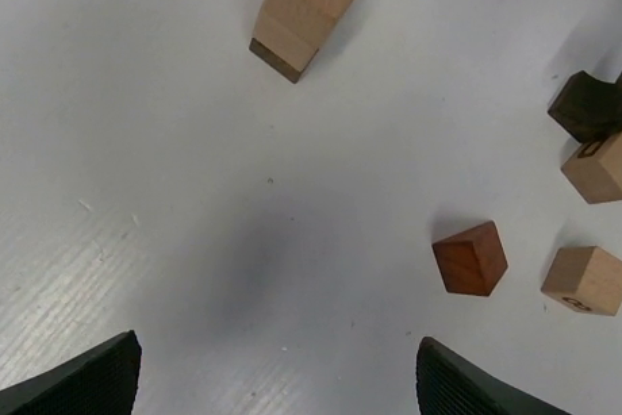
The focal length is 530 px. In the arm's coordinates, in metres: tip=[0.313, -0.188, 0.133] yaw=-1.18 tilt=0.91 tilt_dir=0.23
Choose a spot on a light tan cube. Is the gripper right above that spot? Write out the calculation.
Light tan cube: at (587, 279)
Going straight down, the gripper lands at: (236, 319)
Offset right in the image ~ 0.187 m
Offset up in the image ~ 0.024 m
Image right, in the arm's axes = (cos(yaw), sin(yaw)) = (cos(-1.18), sin(-1.18)) = (0.381, -0.925)
Image up, in the arm's axes = (-sin(yaw), cos(yaw)) = (0.925, 0.381)
Move = offset right * image right + offset up * image up = 0.187 * (0.381, -0.925) + 0.024 * (0.925, 0.381) = (0.093, -0.164) m
New position = tip + move = (0.313, -0.188) + (0.093, -0.164) = (0.406, -0.352) m
Distance to move = sqrt(0.093**2 + (-0.164)**2) = 0.189 m
Lined up (within 0.02 m)? 0.189 >= 0.02, so no
